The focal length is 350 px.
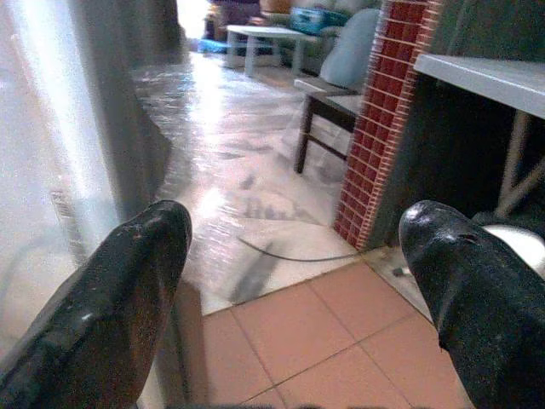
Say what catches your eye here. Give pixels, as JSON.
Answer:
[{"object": "chair", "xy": [328, 112]}]

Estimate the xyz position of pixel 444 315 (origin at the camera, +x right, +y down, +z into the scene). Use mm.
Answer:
(39, 26, 79)

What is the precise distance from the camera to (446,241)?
3.19 inches

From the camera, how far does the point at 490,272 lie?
6.8 centimetres

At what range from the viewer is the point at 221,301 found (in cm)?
103.9

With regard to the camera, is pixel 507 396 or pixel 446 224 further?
pixel 446 224

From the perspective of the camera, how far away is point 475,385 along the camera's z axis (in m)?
0.069

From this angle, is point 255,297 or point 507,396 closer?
point 507,396

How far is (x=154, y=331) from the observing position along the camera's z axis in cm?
7.6

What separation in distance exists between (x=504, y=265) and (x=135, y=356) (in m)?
0.074

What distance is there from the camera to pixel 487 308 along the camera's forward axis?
0.066m

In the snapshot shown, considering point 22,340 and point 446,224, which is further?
point 446,224

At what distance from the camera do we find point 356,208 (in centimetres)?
121.6

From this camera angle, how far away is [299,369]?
89.9cm

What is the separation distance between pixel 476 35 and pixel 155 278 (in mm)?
1126

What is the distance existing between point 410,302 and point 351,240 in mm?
290

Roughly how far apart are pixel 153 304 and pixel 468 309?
66 millimetres

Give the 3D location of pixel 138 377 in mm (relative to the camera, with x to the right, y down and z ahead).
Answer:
(-28, 35, 70)
